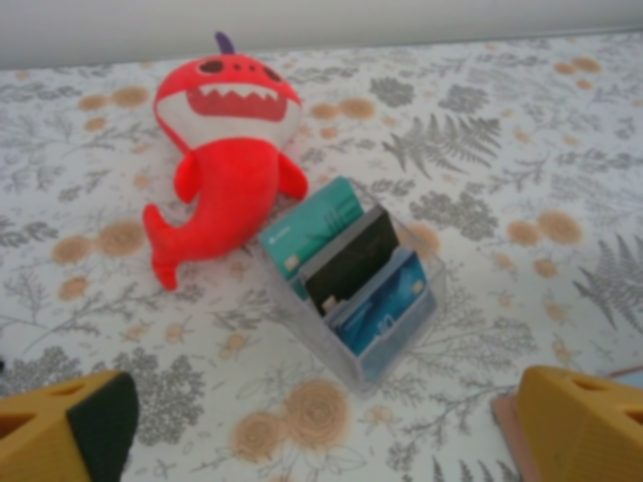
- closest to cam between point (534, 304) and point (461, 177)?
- point (534, 304)
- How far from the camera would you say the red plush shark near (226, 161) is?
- roughly 316 millimetres
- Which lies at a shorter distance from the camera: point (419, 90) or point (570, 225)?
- point (570, 225)
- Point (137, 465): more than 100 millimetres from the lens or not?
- yes
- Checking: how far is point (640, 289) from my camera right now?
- roughly 347 millimetres
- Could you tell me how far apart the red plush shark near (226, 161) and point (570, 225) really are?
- roughly 331 millimetres
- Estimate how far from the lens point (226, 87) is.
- roughly 328 millimetres
